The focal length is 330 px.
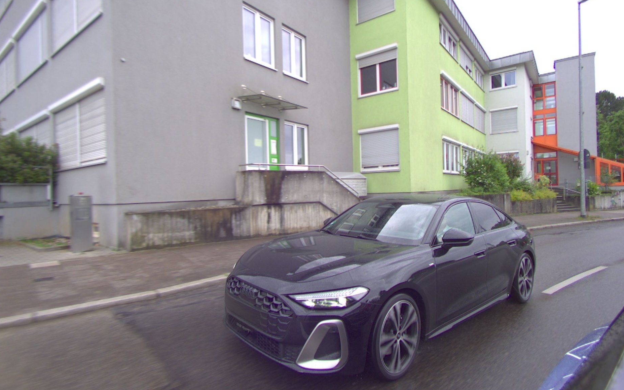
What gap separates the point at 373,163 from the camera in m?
14.5

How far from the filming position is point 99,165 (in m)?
7.60

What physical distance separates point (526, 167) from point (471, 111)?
6.60m

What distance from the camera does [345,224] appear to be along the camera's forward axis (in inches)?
175

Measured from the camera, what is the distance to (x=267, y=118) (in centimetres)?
1090

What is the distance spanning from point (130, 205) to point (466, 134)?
19296mm

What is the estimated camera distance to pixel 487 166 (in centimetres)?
1667

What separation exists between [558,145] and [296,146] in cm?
2548

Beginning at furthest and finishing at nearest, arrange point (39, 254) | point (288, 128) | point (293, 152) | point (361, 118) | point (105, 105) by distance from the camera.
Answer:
point (361, 118), point (288, 128), point (293, 152), point (105, 105), point (39, 254)

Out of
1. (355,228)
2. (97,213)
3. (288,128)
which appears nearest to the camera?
(355,228)

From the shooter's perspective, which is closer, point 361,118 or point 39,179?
point 39,179

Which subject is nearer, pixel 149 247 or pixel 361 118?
pixel 149 247

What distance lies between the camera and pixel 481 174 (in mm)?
16962

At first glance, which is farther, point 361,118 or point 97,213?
point 361,118

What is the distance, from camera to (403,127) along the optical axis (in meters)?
13.6

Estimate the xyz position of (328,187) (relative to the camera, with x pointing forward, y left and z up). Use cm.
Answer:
(1068, -55, 22)

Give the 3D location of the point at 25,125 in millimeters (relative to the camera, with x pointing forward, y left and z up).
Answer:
(11193, 9698, 2274)

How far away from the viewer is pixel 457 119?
63.0ft

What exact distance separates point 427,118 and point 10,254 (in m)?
14.7

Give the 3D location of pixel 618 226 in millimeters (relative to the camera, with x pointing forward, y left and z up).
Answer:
(13405, -12188, -1207)

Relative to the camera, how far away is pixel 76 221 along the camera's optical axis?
22.7ft

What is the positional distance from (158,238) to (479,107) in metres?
23.7

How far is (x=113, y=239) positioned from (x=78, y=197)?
1.08m
